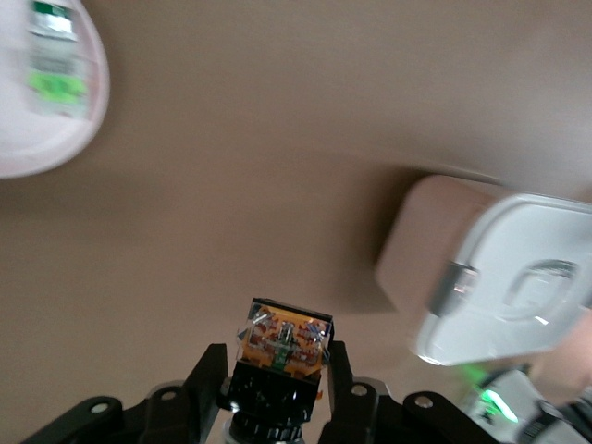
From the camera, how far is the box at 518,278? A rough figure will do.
Roughly 43 centimeters from the viewpoint.
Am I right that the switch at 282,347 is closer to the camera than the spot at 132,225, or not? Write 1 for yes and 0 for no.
1
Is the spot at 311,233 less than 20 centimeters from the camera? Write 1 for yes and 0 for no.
0
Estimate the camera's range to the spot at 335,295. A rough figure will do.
Around 55 centimeters.
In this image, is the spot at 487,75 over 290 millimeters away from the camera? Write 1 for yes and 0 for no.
1
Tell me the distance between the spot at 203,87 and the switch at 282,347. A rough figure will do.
approx 28 centimeters
